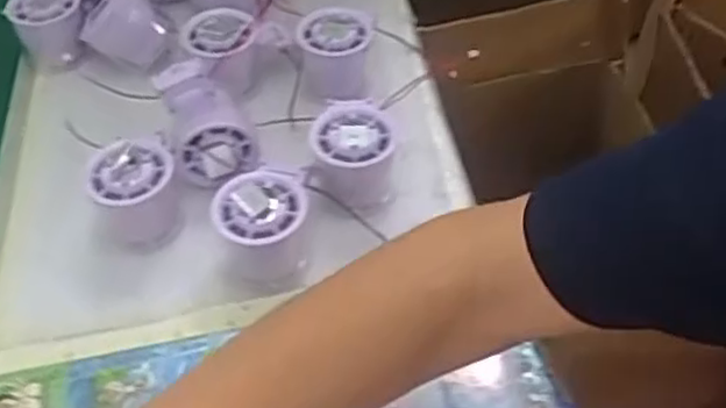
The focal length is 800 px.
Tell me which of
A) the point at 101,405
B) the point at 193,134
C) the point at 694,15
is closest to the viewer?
the point at 101,405

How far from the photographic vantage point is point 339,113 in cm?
53.5

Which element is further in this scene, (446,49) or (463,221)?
(446,49)

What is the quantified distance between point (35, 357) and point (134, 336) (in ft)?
0.199

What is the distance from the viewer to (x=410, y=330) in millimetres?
350

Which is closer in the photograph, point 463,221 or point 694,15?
point 463,221

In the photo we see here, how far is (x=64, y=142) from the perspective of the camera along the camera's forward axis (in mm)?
580

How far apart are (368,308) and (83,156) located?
310 millimetres

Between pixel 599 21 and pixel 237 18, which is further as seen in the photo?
pixel 599 21

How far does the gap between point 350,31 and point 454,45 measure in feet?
1.106

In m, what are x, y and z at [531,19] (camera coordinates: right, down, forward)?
(0.189, -0.209, 0.903)

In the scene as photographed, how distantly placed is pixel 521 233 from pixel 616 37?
688 mm

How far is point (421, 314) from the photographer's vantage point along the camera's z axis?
1.140 ft

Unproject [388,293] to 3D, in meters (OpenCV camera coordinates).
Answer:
(0.010, 0.038, 0.348)

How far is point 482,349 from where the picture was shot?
0.361 metres

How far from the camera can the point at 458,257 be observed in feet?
1.118

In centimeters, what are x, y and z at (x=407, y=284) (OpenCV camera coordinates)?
(1.9, 3.4, 34.6)

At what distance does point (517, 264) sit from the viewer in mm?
328

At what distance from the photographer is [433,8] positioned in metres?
1.273

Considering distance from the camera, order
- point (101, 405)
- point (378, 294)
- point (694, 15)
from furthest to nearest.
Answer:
point (694, 15)
point (101, 405)
point (378, 294)

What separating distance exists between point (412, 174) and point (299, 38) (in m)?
0.140

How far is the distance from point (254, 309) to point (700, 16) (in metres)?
0.813

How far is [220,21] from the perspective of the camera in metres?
0.605
